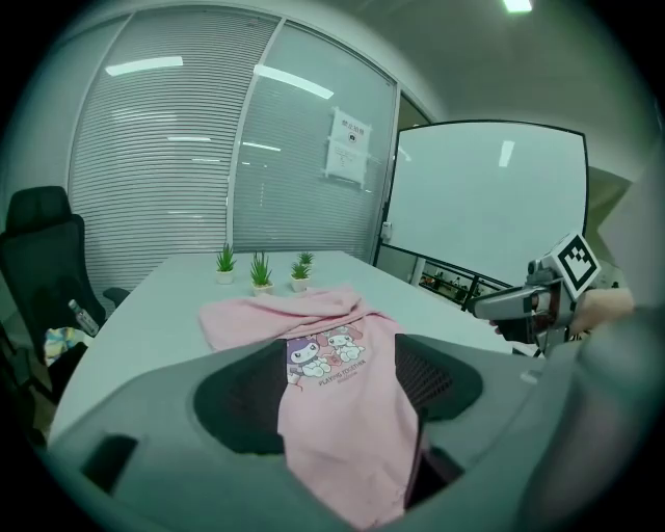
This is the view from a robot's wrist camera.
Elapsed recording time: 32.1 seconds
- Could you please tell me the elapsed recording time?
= 32.1 seconds
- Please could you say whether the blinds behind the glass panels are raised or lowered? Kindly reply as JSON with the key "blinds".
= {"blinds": "lowered"}
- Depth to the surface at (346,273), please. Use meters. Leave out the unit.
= 0.677
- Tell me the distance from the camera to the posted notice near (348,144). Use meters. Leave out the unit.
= 0.920
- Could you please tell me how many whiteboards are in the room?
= There is one whiteboard.
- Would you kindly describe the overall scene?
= A pink garment with a cartoon print lies on a pale table in an office-like room, with small potted plants behind it. A black chair stands to the left, and a whiteboard and a hand holding a device with a black-and-white square marker are on the right. Glass panels with blinds form the background.
